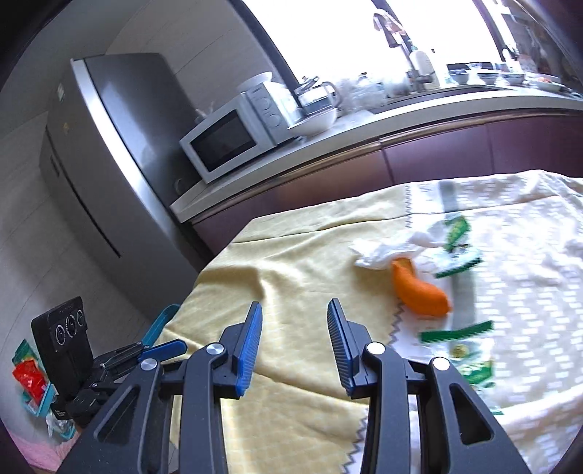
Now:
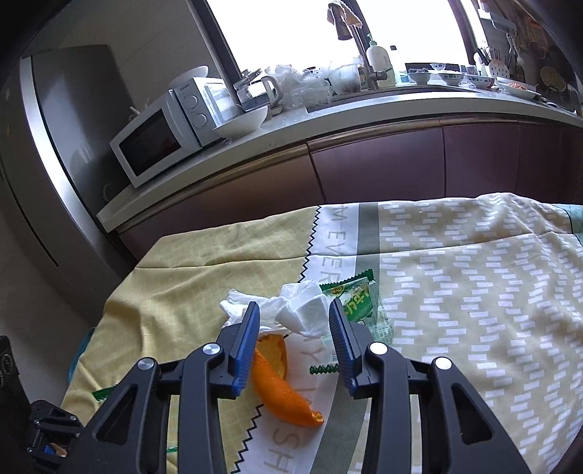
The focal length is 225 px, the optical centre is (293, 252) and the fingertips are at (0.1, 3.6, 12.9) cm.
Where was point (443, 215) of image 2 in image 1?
[497, 186]
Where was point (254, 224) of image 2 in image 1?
[355, 199]
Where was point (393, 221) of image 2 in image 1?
[464, 191]
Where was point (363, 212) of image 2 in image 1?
[442, 185]
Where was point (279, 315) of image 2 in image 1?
[413, 236]
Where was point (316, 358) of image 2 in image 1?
[433, 273]
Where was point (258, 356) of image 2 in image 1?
[399, 267]
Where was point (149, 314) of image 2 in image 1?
[267, 269]
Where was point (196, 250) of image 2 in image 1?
[302, 222]
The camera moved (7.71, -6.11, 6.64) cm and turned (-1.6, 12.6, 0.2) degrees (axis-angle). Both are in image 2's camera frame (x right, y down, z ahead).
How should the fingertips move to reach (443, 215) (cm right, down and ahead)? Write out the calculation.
In image 1: (497, 186)
Lens distortion: too large to triangulate
Depth by eye ≈ 18.8 cm
Right of the camera ≈ 15.1 cm
Down from the camera ≈ -3.8 cm
Offset = (right, down, depth) - fingertips = (15.1, -3.8, 18.8) - (0.1, 3.6, 12.9) = (15.0, -7.4, 5.9) cm
Between the fingers? no
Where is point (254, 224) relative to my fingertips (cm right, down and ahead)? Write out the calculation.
In image 1: (355, 199)
Lens distortion: too large to triangulate
Depth by eye ≈ 29.9 cm
Right of the camera = (x - centre x) × depth / focal length = (254 - 293) × 29.9 / 225 = -5.2 cm
Down from the camera = (y - centre y) × depth / focal length = (224 - 252) × 29.9 / 225 = -3.7 cm
Offset = (right, down, depth) - fingertips = (-5.2, -3.7, 29.9) - (0.1, 3.6, 12.9) = (-5.3, -7.3, 17.0) cm
Between the fingers? no
